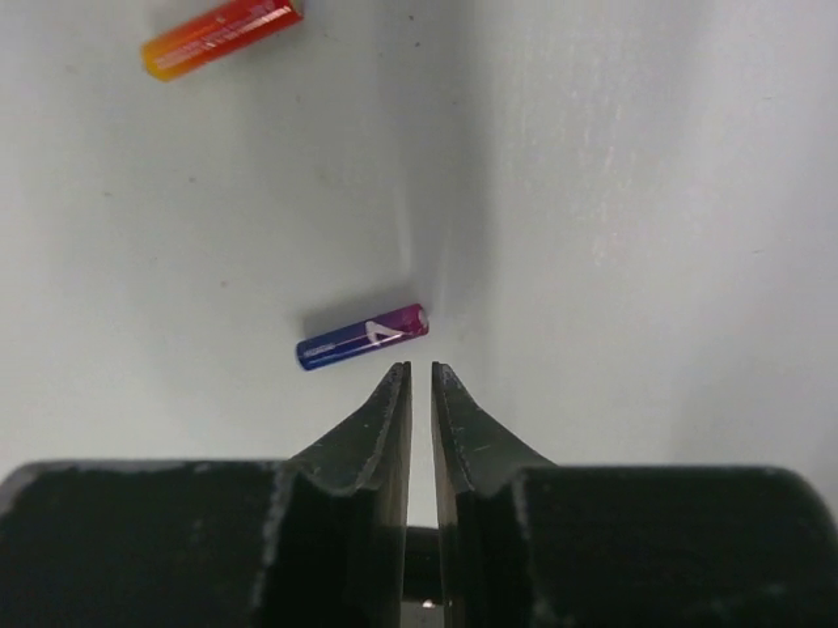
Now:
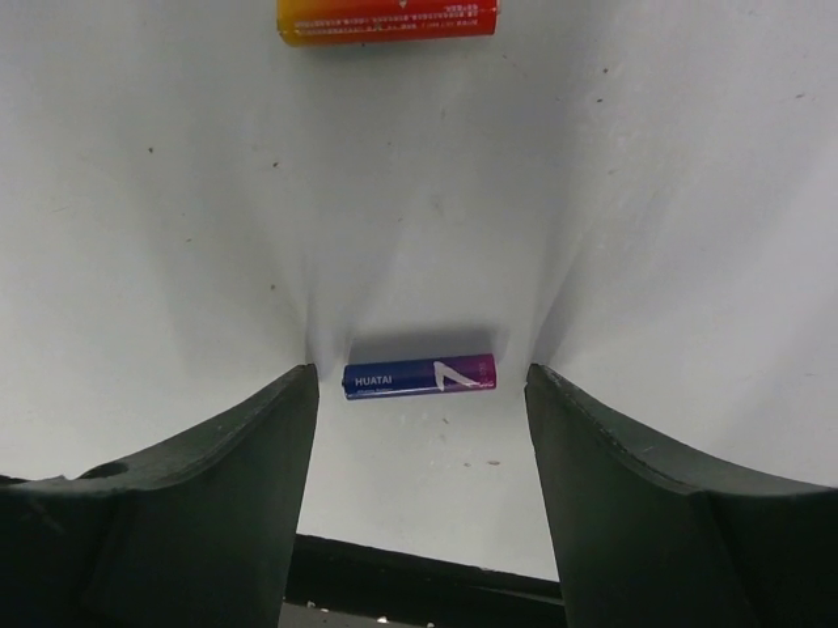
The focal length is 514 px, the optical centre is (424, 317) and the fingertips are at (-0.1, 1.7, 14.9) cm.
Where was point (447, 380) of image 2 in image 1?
[379, 336]
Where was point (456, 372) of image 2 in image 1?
[386, 327]
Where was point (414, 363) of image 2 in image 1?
[352, 327]
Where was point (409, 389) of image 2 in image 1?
[351, 350]
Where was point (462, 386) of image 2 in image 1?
[395, 338]
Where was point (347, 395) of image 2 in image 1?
[305, 367]
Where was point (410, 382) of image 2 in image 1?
[350, 345]
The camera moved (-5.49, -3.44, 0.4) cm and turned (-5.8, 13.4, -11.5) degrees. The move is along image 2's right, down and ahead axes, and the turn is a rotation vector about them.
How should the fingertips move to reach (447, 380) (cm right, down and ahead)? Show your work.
Same point in image 1: (379, 336)
Lens distortion: small
Without the rotation = (379, 336) rotated by (5.8, -13.4, 11.5) degrees = (256, 261)
Shift in x = 256 - 447 = -191 px
Pixels from centre = 256 - 424 = -168 px
Depth = (focal length * move right - pixels from centre * move ahead) / shift = (514 * (-5.49) - (-168) * 0.4) / (-191) = (-2821.86 - (-67.2)) / (-191) = -2754.66 / (-191) = 14.4 cm
Right of the camera = (x - centre x) * depth / focal length = (447 - 424) * 14.4 / 514 = 0.6 cm
Down from the camera = (y - centre y) * depth / focal length = (380 - 317) * 14.4 / 514 = 1.8 cm
From the fingertips = (right, down, depth) - fingertips = (0.6, 1.8, 14.4) - (-0.1, 1.7, 14.9) = (0.7, 0.1, -0.5) cm
If I closed now, would that point be between the fingertips? yes
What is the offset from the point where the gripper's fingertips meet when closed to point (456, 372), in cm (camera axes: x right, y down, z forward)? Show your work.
Same point in image 1: (386, 327)
Lens distortion: small
Without the rotation = (386, 327) rotated by (5.8, -13.4, 11.5) degrees = (265, 254)
Shift in x = 265 - 456 = -191 px
Pixels from centre = 265 - 424 = -159 px
Depth = (focal length * move right - pixels from centre * move ahead) / shift = (514 * (-5.49) - (-159) * 0.4) / (-191) = (-2821.86 - (-63.6)) / (-191) = -2758.26 / (-191) = 14.4 cm
Right of the camera = (x - centre x) * depth / focal length = (456 - 424) * 14.4 / 514 = 0.9 cm
Down from the camera = (y - centre y) * depth / focal length = (372 - 317) * 14.4 / 514 = 1.5 cm
From the fingertips = (right, down, depth) - fingertips = (0.9, 1.5, 14.4) - (-0.1, 1.7, 14.9) = (1.0, -0.2, -0.5) cm
If I closed now, would that point be between the fingertips? yes
